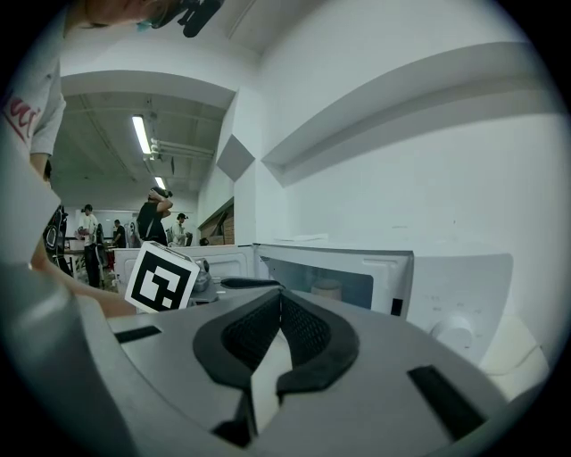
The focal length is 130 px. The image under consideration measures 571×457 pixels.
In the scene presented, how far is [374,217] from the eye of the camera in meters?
0.428

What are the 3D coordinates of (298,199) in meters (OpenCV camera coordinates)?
(0.072, -0.142, 0.730)

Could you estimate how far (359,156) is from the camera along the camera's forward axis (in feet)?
1.493

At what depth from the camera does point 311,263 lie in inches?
8.58

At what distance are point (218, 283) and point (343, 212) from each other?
0.504m

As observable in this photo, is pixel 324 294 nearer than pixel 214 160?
Yes

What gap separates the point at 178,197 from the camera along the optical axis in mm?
4332

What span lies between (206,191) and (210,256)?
3177 millimetres

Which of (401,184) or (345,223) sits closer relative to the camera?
(401,184)

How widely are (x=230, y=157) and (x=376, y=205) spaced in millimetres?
889

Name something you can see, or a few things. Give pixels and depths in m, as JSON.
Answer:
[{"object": "cup", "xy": [327, 288], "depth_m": 0.286}]

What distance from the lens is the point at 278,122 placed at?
0.611 m

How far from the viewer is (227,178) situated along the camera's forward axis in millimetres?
1492

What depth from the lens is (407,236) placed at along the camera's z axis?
34.1 cm

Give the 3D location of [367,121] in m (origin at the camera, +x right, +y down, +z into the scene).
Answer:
(0.326, -0.412, 0.410)

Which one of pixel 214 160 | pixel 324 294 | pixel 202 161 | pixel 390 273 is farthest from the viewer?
pixel 202 161

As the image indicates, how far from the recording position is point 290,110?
1.760ft

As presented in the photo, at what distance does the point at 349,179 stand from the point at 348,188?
37 millimetres
